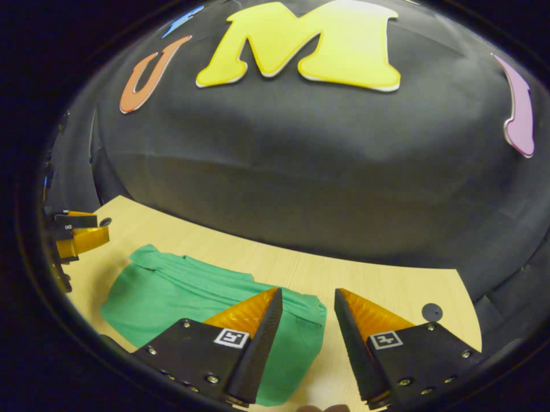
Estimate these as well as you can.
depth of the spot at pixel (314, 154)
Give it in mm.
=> approximately 252 mm
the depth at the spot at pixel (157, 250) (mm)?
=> approximately 321 mm
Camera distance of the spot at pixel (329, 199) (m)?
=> approximately 0.284 m
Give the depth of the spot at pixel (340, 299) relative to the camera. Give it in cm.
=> approximately 11.4 cm
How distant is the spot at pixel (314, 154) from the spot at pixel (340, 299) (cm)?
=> approximately 21.5 cm
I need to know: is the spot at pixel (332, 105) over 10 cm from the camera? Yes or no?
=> yes
